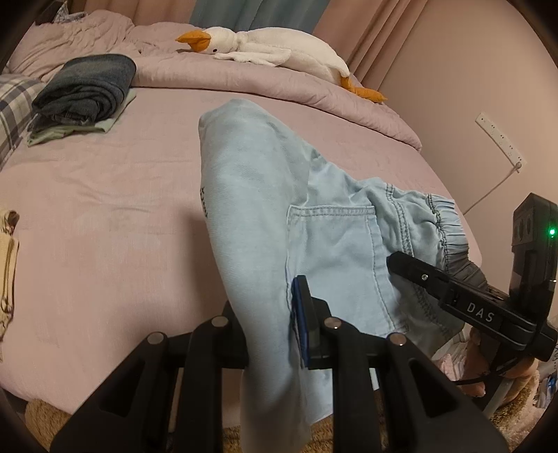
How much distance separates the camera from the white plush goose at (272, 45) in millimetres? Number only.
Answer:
578
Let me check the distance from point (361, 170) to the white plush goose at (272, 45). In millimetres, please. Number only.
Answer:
588
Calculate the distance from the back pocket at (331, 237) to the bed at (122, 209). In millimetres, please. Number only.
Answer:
242
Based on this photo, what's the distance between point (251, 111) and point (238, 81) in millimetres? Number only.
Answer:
486
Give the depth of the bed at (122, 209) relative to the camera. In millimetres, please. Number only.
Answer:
210
